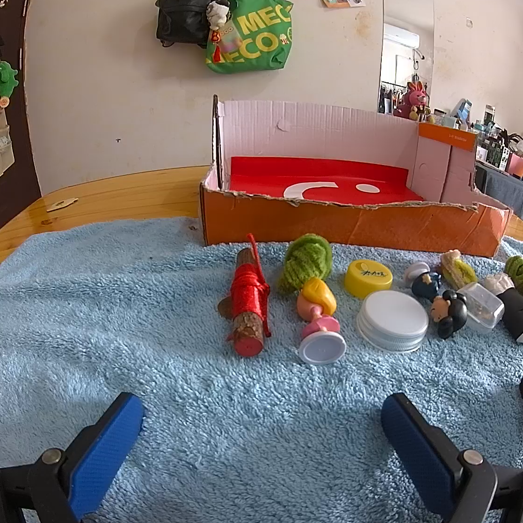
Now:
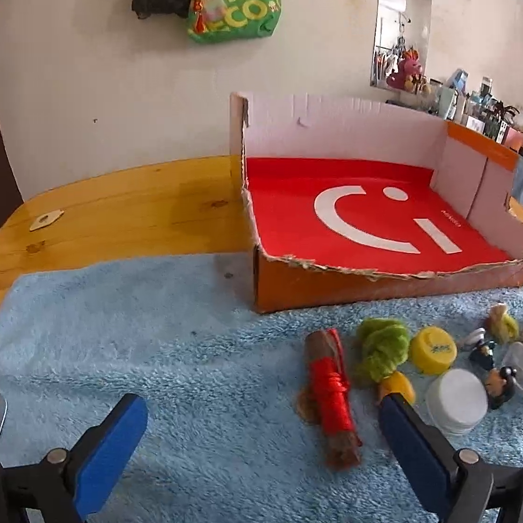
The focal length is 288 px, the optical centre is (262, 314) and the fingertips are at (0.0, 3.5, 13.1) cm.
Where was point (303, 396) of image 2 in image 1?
[226, 299]
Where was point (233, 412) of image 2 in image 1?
[162, 307]
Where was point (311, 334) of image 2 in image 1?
[241, 251]
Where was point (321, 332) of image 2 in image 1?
[248, 249]
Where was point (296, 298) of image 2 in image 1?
[237, 233]
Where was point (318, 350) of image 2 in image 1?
[243, 260]
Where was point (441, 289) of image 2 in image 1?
[389, 243]
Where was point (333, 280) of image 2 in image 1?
[264, 212]
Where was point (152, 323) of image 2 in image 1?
[123, 254]
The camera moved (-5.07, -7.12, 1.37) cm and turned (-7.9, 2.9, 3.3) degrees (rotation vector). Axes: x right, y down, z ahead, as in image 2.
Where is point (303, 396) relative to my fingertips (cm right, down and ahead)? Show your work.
Match in image 1: (226, 299)
Lens distortion: small
With the camera's turn undone = (226, 299) rotated by (7.9, -2.9, -3.3) degrees = (208, 261)
Disparity in y = 261 − 396 = -135 px
Pixels from centre = 261 − 314 = -53 px
Depth = (focal length × move down − pixels from centre × move ahead) / disparity = (288 × (-7.12) − (-53) × 1.37) / (-135) = (-2050.56 − (-72.61)) / (-135) = -1977.95 / (-135) = 14.7 cm
Right of the camera ≈ 2.2 cm
Down from the camera ≈ 4.4 cm
From the fingertips = (right, down, depth) − fingertips = (2.2, 4.4, 14.7) − (0.0, 3.5, 13.1) = (2.2, 0.9, 1.6) cm
Between the fingers? maybe
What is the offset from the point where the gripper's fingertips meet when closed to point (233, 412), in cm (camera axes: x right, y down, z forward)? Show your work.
Match in image 1: (162, 307)
Lens distortion: small
With the camera's turn undone = (162, 307) rotated by (7.9, -2.9, -3.3) degrees = (143, 273)
Disparity in y = 273 − 412 = -139 px
Pixels from centre = 273 − 314 = -41 px
Depth = (focal length × move down − pixels from centre × move ahead) / disparity = (288 × (-7.12) − (-41) × 1.37) / (-139) = (-2050.56 − (-56.17)) / (-139) = -1994.39 / (-139) = 14.3 cm
Right of the camera ≈ -1.5 cm
Down from the camera ≈ 5.1 cm
From the fingertips = (right, down, depth) − fingertips = (-1.5, 5.1, 14.3) − (0.0, 3.5, 13.1) = (-1.5, 1.6, 1.2) cm
Between the fingers? no
